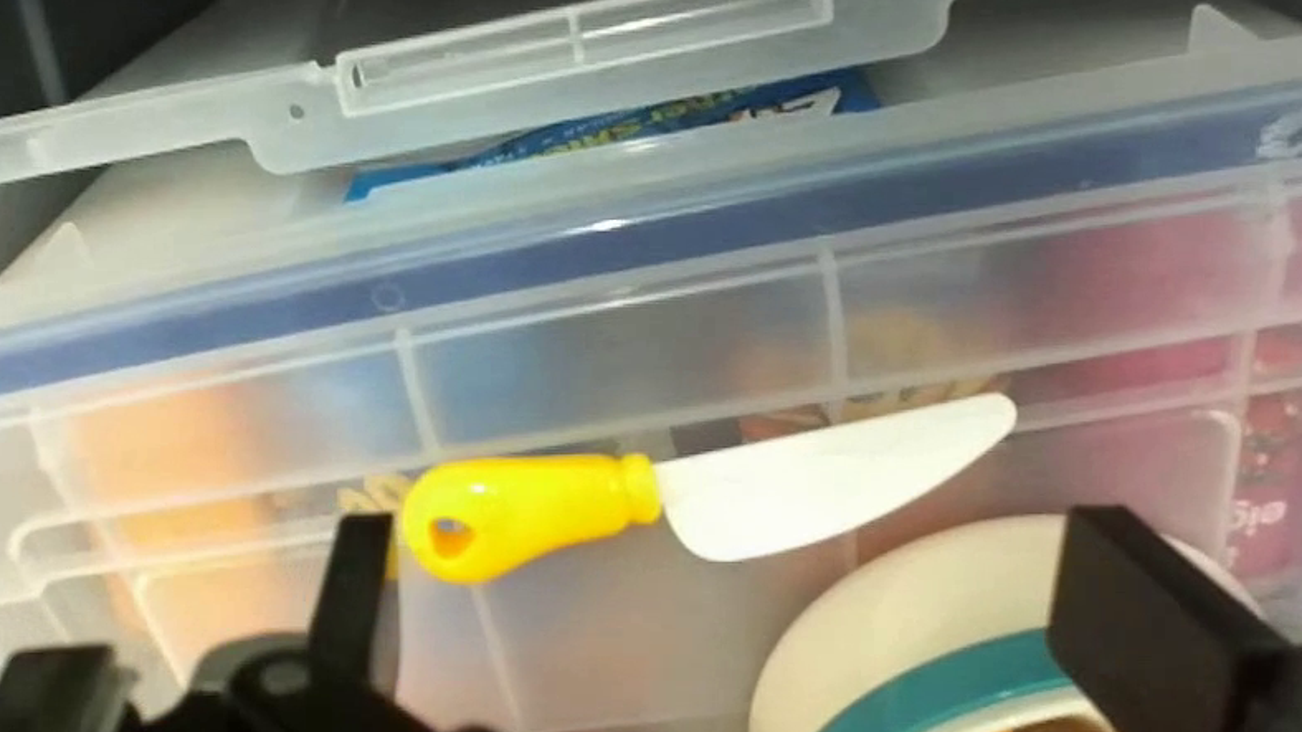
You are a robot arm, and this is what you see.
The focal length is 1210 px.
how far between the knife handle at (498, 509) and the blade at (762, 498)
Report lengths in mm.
57 mm.
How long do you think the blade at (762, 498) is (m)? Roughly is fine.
0.07 m.
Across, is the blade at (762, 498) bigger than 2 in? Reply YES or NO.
NO.
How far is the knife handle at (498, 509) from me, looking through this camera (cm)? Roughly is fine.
26 cm.
